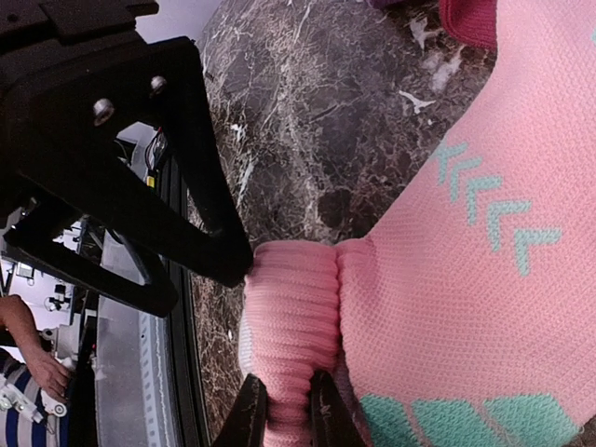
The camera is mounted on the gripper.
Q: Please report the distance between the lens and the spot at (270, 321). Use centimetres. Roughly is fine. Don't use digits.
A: Nine centimetres
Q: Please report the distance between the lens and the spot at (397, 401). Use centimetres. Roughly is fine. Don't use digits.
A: Seven centimetres
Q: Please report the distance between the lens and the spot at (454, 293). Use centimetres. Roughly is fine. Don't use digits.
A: Six centimetres
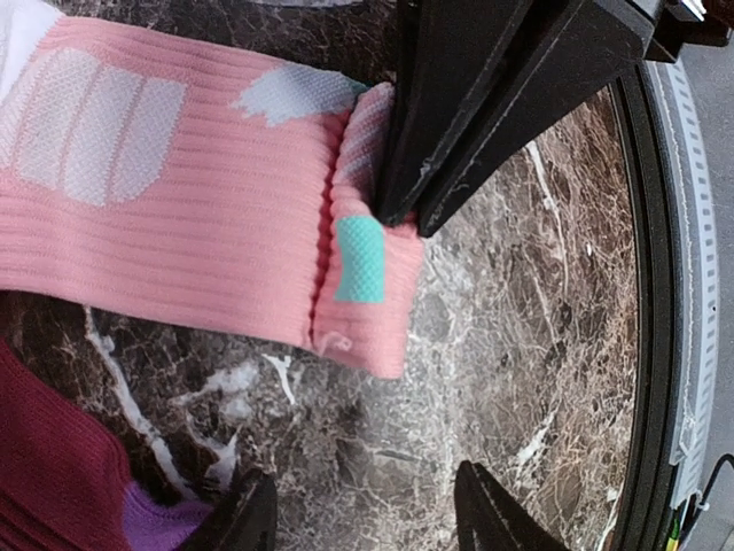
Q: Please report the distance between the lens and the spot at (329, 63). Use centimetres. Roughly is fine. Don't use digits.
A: Twelve centimetres
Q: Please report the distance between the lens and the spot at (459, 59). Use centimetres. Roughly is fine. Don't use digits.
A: Seven centimetres
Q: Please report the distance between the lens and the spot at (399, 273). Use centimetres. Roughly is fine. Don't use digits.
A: Ten centimetres
